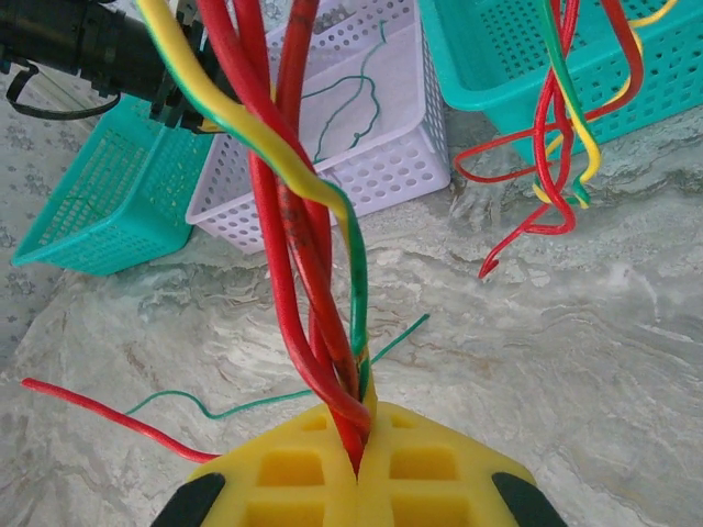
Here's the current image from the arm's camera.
In camera coordinates, the surface at x=157, y=309 has a depth of 518 millimeters.
The image puts the surface at x=516, y=471 at a depth of 64 millimeters.
Of the surface at x=310, y=230 and the surface at x=597, y=88, the one farther from the camera is the surface at x=597, y=88.
From where the picture was taken, the surface at x=660, y=449 is about 208 millimeters away.
